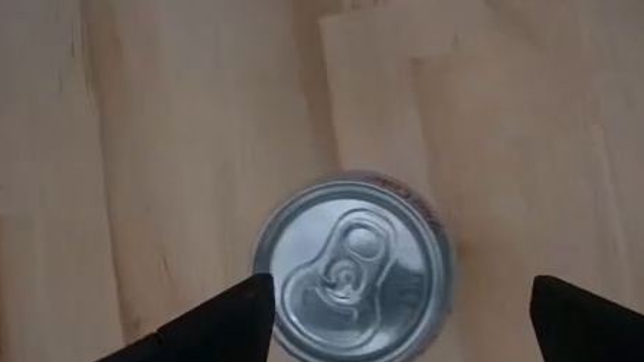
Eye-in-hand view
Question: Before grasping the silver Diet Coke can, does the gripper need to go left?
Answer: yes

Question: Approach-axis distance from fingertips to the silver Diet Coke can, please. In cm, please. Reply in plain English.
Answer: For the fingertips to be even with the silver Diet Coke can, the arm must advance 1.9 centimetres.

